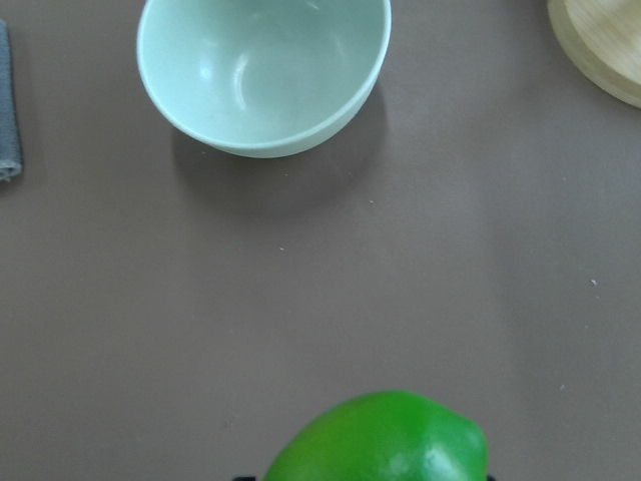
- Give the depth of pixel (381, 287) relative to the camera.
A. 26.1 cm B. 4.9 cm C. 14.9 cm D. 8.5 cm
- A
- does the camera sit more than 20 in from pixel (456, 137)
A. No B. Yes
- A
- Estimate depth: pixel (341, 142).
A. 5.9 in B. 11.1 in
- B
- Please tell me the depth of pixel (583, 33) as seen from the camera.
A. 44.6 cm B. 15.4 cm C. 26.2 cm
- C
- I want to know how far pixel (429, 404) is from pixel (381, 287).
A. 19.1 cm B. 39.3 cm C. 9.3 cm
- C
